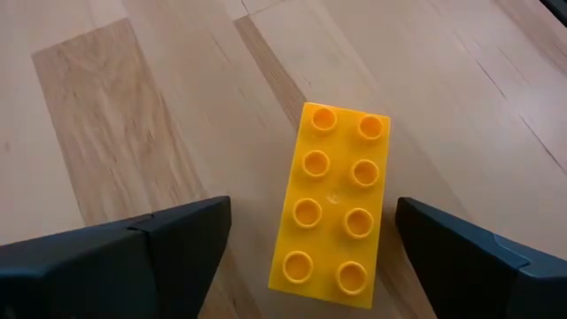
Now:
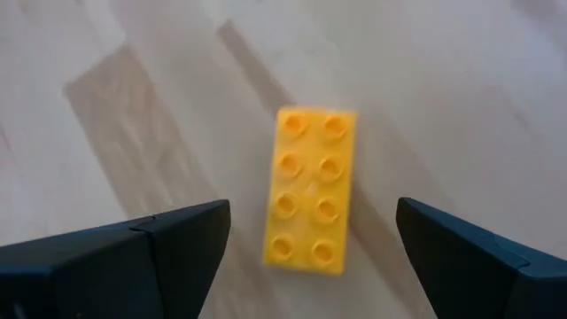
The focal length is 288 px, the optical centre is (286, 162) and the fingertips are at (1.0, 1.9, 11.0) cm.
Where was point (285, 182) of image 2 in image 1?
[306, 184]
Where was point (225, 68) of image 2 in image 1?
[237, 61]
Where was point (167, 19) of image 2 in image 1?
[179, 3]
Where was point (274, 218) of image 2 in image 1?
[289, 228]
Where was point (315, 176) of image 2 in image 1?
[344, 181]
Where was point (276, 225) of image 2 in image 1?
[292, 238]
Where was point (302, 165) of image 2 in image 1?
[329, 166]
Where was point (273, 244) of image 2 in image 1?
[286, 261]
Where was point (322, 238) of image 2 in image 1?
[349, 259]
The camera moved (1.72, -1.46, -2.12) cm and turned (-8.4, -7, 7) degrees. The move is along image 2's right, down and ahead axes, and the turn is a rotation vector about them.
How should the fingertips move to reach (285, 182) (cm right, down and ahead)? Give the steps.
Match in image 1: (306, 184)
Lens distortion: small
Corrected for the turn = (306, 184) rotated by (8.4, 7, -7) degrees = (342, 137)
Shift in x = 342 - 285 = 57 px
Pixels from centre = 342 - 286 = 56 px
Depth = (focal length * move right - pixels from centre * move ahead) / shift = (288 * 1.72 - 56 * (-2.12)) / 57 = (495.36 - (-118.72)) / 57 = 614.08 / 57 = 10.8 cm
Right of the camera = (x - centre x) * depth / focal length = (285 - 286) * 10.8 / 288 = 0.0 cm
Down from the camera = (y - centre y) * depth / focal length = (182 - 162) * 10.8 / 288 = 0.8 cm
Offset = (right, down, depth) - fingertips = (0.0, 0.8, 10.8) - (1.0, 1.9, 11.0) = (-1.0, -1.1, -0.2) cm
Between the fingers? maybe
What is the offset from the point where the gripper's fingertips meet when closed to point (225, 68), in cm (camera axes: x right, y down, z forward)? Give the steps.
Match in image 1: (237, 61)
Lens distortion: small
Corrected for the turn = (237, 61) rotated by (8.4, 7, -7) degrees = (256, 18)
Shift in y = 18 - 68 = -50 px
Pixels from centre = 18 - 162 = -144 px
Depth = (focal length * move down - pixels from centre * move ahead) / shift = (288 * (-1.46) - (-144) * (-2.12)) / (-50) = (-420.48 - 305.28) / (-50) = -725.76 / (-50) = 14.5 cm
Right of the camera = (x - centre x) * depth / focal length = (225 - 286) * 14.5 / 288 = -3.1 cm
Down from the camera = (y - centre y) * depth / focal length = (68 - 162) * 14.5 / 288 = -4.7 cm
Offset = (right, down, depth) - fingertips = (-3.1, -4.7, 14.5) - (1.0, 1.9, 11.0) = (-4.1, -6.6, 3.5) cm
Between the fingers? no
